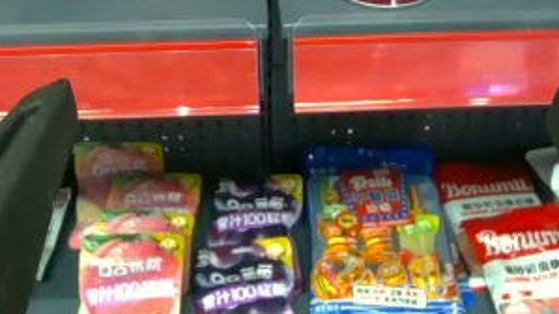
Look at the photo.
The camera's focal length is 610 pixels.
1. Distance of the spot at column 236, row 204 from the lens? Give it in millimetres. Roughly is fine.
about 709 mm
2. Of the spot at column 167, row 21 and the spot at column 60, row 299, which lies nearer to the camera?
the spot at column 167, row 21
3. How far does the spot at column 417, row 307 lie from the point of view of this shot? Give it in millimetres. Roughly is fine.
about 636 mm
